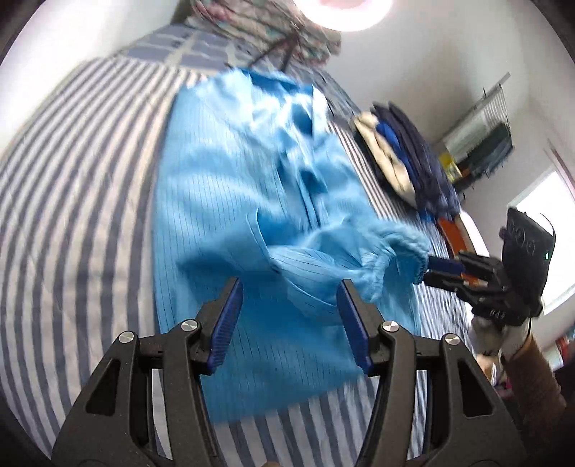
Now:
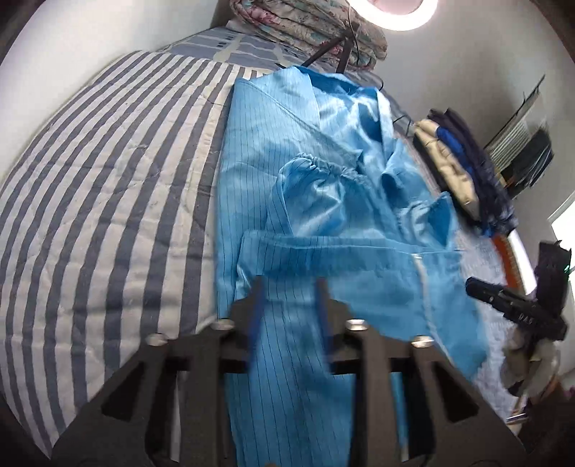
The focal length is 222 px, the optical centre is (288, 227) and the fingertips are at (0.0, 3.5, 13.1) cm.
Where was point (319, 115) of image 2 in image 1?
[252, 117]
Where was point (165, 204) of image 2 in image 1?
[116, 203]
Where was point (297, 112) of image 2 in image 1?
[230, 115]
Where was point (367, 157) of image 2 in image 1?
[292, 153]
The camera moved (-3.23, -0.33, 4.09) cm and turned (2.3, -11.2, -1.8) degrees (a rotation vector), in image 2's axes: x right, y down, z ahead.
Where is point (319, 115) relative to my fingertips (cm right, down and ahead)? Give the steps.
Match in image 1: (252, 117)
Lens distortion: too large to triangulate
Estimated depth: about 28.2 cm
Right of the camera: about 4.3 cm
Down from the camera: about -15.8 cm
Offset = (right, down, depth) - fingertips = (4.3, -15.8, 28.2) - (0.0, 3.5, 13.1) = (4.3, -19.3, 15.1) cm
Is that point where the fingertips would close? no
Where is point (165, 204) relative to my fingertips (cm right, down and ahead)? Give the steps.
Match in image 1: (116, 203)
Lens distortion: too large to triangulate
Estimated depth: about 13.3 cm
Right of the camera: about -8.4 cm
Down from the camera: about -1.6 cm
Offset = (right, down, depth) - fingertips = (-8.4, -1.6, 13.3) - (0.0, 3.5, 13.1) = (-8.4, -5.1, 0.2) cm
Is that point where the fingertips would close? no
